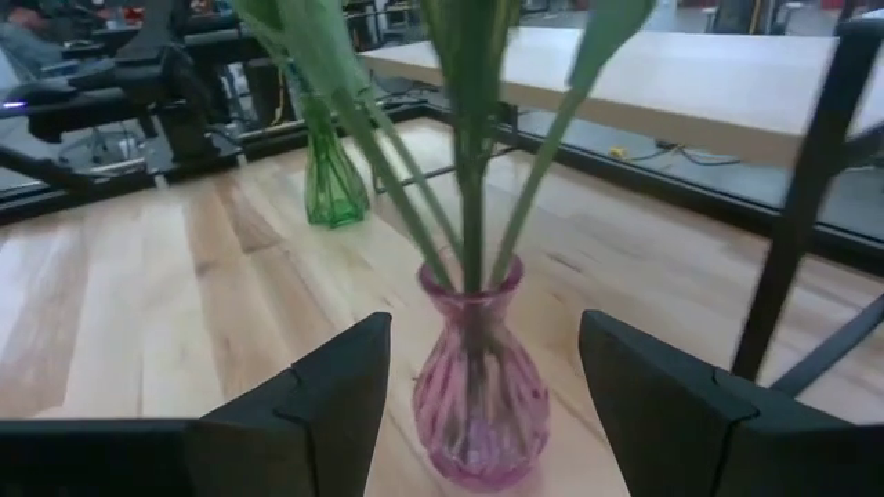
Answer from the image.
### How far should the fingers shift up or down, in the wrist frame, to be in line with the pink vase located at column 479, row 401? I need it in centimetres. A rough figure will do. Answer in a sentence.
To bring the jaws onto the pink vase located at column 479, row 401 vertically in the wrist view, the gripper should travel 6 cm down.

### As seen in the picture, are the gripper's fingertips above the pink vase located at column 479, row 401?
Yes.

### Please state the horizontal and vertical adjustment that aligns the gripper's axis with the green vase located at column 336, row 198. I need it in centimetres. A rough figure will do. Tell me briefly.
Go 12 cm to the left and 5 cm down.

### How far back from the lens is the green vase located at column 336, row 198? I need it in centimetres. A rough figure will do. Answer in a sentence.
The depth of the green vase located at column 336, row 198 is 44 cm.

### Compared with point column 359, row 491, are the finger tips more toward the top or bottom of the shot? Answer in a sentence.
The finger tips are closer to the top edge than point column 359, row 491.

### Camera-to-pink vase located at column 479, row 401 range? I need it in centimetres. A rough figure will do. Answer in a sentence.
In this image, the depth of the pink vase located at column 479, row 401 is roughly 17 cm.

